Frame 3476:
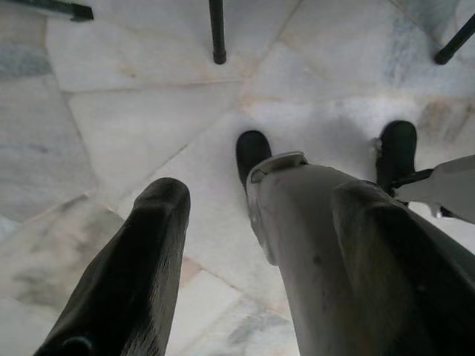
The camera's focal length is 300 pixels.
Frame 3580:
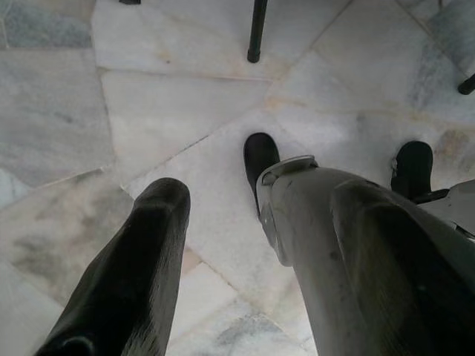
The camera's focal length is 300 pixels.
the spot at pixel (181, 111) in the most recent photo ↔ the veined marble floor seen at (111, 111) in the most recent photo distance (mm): 139
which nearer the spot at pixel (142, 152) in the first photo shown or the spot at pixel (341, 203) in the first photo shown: spot at pixel (341, 203) in the first photo shown
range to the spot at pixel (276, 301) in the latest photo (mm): 633
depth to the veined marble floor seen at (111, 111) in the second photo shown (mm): 594
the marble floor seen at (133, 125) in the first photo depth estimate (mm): 577
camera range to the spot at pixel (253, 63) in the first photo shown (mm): 564
